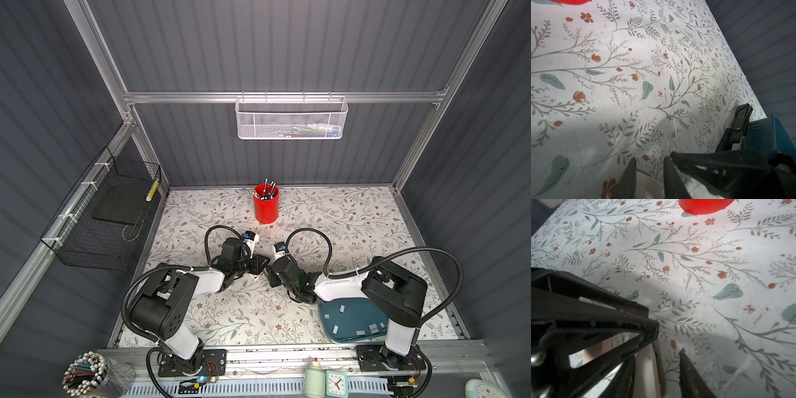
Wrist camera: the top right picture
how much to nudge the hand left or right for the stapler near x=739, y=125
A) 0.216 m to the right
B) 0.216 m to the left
A) 0.216 m to the right
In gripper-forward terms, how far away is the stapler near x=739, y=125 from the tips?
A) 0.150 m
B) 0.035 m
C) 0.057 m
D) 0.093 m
A) 0.150 m
